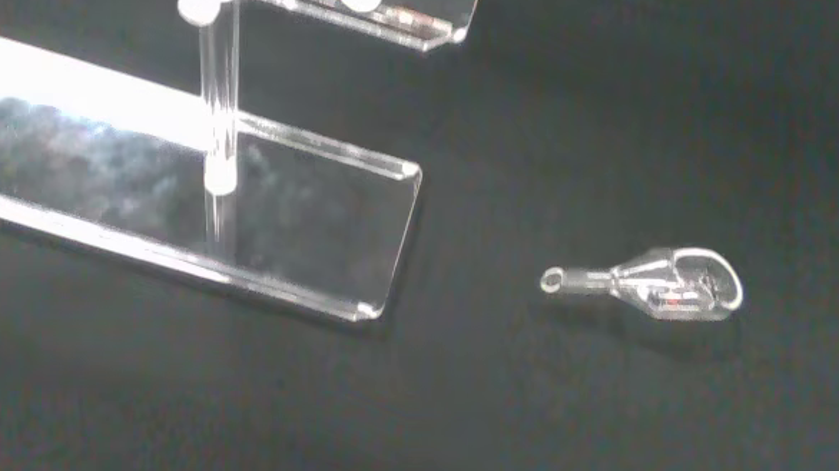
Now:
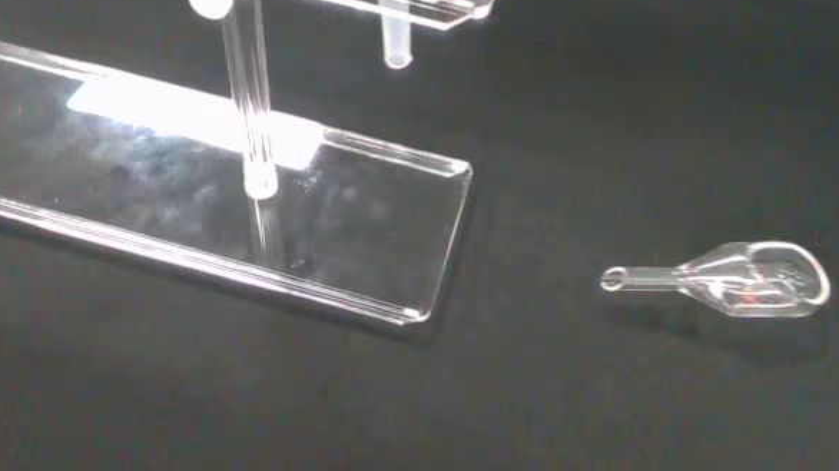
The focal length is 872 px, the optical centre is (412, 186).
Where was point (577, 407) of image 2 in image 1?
[516, 398]
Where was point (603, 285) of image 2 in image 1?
[543, 286]
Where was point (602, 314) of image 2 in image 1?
[540, 313]
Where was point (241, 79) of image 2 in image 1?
[212, 79]
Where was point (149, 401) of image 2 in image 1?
[109, 388]
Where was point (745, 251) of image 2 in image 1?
[669, 257]
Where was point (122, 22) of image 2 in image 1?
[80, 13]
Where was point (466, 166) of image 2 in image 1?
[415, 169]
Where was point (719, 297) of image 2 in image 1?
[645, 299]
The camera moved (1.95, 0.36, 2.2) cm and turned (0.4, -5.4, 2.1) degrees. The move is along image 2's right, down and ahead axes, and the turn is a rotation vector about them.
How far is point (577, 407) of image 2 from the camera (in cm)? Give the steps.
Match in image 1: (516, 398)
Lens distortion: small
Without the rotation = (516, 398) rotated by (-0.4, 5.4, -2.1) degrees = (609, 402)
Disparity in x = 609 - 577 = 32 px
Pixels from centre = 609 - 412 = 197 px
Depth = (focal length * move right - pixels from centre * move ahead) / disparity = (872 * 1.95 - 197 * 2.2) / 32 = (1700.4 - 433.4) / 32 = 1267 / 32 = 39.6 cm
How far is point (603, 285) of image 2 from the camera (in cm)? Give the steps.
Match in image 1: (543, 286)
Lens distortion: small
Without the rotation = (543, 286) rotated by (-0.4, 5.4, -2.1) degrees = (632, 288)
Disparity in x = 632 - 603 = 29 px
Pixels from centre = 632 - 412 = 220 px
Depth = (focal length * move right - pixels from centre * move ahead) / disparity = (872 * 1.95 - 220 * 2.2) / 29 = (1700.4 - 484) / 29 = 1216.4 / 29 = 41.9 cm
